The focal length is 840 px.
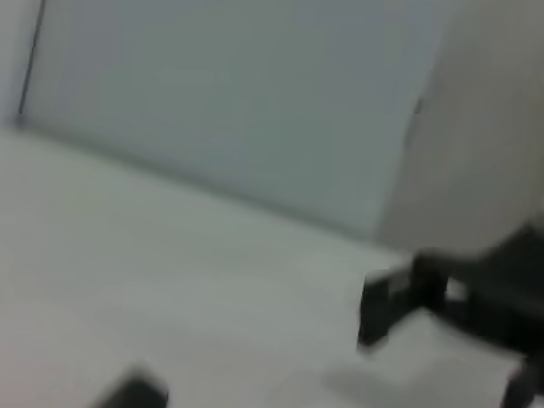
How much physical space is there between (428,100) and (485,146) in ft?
0.60

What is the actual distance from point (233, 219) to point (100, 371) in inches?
14.29

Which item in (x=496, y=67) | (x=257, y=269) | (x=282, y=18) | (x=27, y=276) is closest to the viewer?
(x=27, y=276)

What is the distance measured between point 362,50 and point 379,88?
0.04 metres

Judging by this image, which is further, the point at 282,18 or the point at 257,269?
the point at 282,18

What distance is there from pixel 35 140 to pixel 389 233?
38.0cm

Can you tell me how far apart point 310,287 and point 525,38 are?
514mm

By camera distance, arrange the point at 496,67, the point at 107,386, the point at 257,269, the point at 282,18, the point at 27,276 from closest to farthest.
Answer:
the point at 107,386, the point at 27,276, the point at 257,269, the point at 282,18, the point at 496,67

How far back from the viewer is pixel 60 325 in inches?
19.24

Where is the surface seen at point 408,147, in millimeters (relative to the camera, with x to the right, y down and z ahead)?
(134, -56, 850)

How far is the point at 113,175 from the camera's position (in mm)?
827

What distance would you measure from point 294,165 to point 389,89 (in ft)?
0.39

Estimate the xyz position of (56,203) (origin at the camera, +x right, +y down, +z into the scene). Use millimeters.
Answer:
(-179, 0, 693)

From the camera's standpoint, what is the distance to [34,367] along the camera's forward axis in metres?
0.43

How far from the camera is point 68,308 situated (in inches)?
20.16

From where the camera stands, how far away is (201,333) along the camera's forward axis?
53.8 cm

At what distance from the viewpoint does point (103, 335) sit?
494 mm

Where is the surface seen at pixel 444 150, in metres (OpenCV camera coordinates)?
(0.184, -0.058, 0.928)

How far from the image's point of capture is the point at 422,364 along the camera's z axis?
0.60 m

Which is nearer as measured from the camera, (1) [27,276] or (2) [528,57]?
(1) [27,276]

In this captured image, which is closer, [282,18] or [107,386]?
[107,386]

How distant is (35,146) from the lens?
84.4cm

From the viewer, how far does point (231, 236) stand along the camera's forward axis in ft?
2.45
